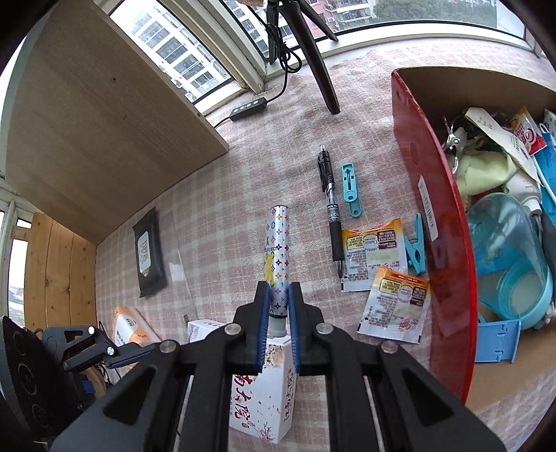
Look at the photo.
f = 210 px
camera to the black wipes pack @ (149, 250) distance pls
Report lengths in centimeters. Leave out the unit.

29

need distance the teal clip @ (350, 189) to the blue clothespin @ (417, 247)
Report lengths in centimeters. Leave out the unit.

8

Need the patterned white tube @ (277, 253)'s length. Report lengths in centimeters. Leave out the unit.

7

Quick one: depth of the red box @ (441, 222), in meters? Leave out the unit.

0.11

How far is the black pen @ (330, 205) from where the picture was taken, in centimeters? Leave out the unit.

18

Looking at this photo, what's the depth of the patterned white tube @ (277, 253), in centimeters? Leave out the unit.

12

